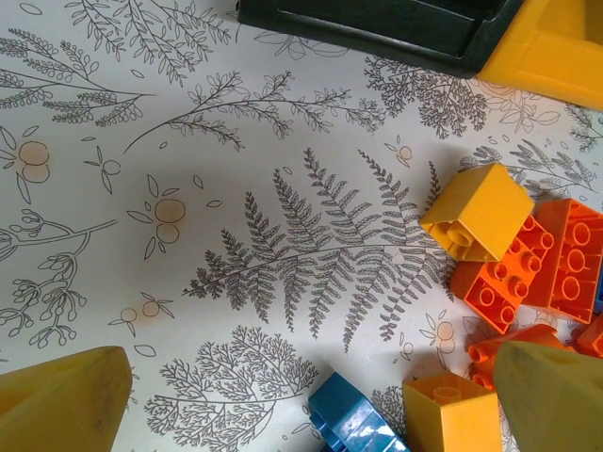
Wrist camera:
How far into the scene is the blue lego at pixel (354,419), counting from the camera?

150mm

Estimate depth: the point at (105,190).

156mm

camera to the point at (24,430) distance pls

61mm

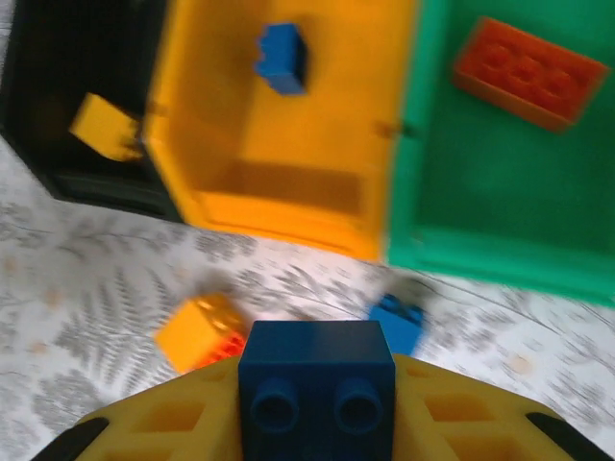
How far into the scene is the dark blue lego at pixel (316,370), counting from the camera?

72mm

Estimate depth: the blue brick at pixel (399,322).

193mm

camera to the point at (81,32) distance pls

259mm

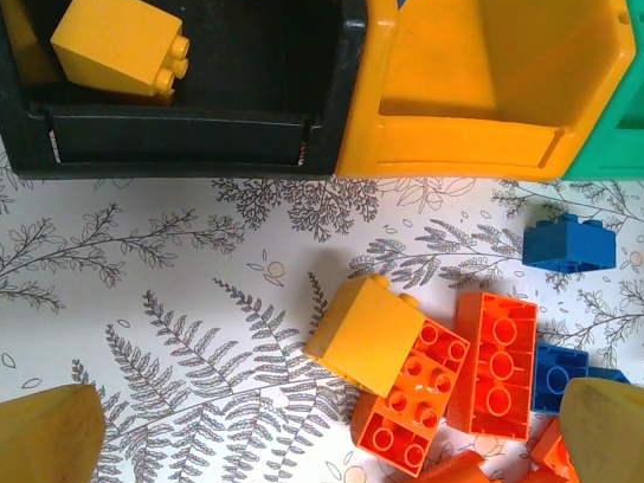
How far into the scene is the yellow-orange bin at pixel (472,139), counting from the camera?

204mm

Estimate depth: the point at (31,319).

181mm

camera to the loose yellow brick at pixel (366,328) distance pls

187mm

